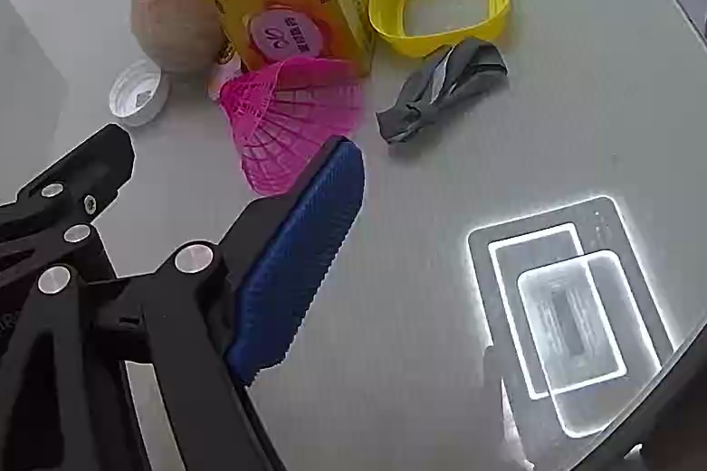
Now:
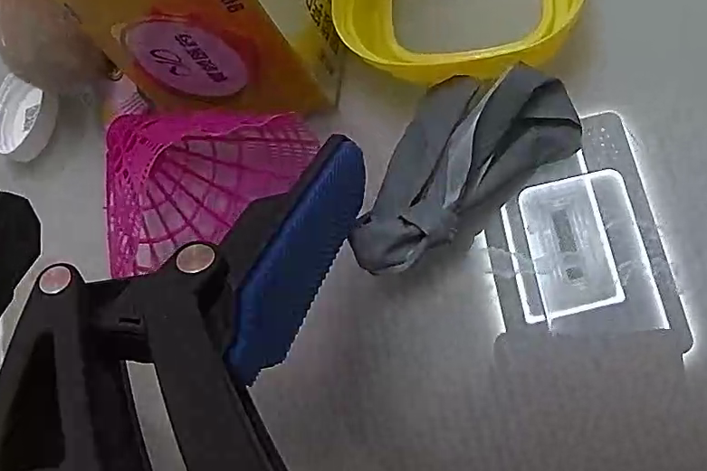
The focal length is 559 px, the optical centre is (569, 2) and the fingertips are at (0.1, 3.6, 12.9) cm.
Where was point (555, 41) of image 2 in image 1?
[493, 25]
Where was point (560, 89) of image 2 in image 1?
[494, 50]
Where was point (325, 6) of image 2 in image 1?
[366, 13]
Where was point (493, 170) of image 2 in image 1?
[457, 90]
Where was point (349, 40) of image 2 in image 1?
[379, 29]
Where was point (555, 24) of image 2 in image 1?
[493, 15]
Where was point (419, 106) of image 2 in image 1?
[417, 65]
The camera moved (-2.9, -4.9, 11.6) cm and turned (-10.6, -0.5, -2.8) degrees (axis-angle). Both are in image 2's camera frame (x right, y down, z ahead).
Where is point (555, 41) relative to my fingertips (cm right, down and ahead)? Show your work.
In image 1: (493, 25)
Lens distortion: small
Corrected for the turn = (493, 25) rotated by (10.6, 0.5, 2.8) degrees = (499, -83)
Parallax in y = -83 - 41 = -124 px
Pixels from centre = -83 - 2 = -85 px
Depth = (focal length * move down - pixels from centre * move ahead) / parallax = (559 * (-4.9) - (-85) * 11.6) / (-124) = (-2739.1 - (-986)) / (-124) = -1753.1 / (-124) = 14.1 cm
Right of the camera = (x - centre x) * depth / focal length = (555 - 569) * 14.1 / 559 = -0.4 cm
Down from the camera = (y - centre y) * depth / focal length = (41 - 2) * 14.1 / 559 = 1.0 cm
Offset = (right, down, depth) - fingertips = (-0.4, 1.0, 14.1) - (0.1, 3.6, 12.9) = (-0.5, -2.6, 1.2) cm
If I closed now, would that point be between the fingertips? no
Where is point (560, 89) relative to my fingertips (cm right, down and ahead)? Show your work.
In image 1: (494, 50)
Lens distortion: small
Corrected for the turn = (494, 50) rotated by (10.6, 0.5, 2.8) degrees = (499, -57)
Parallax in y = -57 - 89 = -146 px
Pixels from centre = -57 - 2 = -59 px
Depth = (focal length * move down - pixels from centre * move ahead) / parallax = (559 * (-4.9) - (-59) * 11.6) / (-146) = (-2739.1 - (-684.4)) / (-146) = -2054.7 / (-146) = 14.1 cm
Right of the camera = (x - centre x) * depth / focal length = (560 - 569) * 14.1 / 559 = -0.2 cm
Down from the camera = (y - centre y) * depth / focal length = (89 - 2) * 14.1 / 559 = 2.2 cm
Offset = (right, down, depth) - fingertips = (-0.2, 2.2, 14.1) - (0.1, 3.6, 12.9) = (-0.3, -1.4, 1.2) cm
If I closed now, would that point be between the fingertips? no
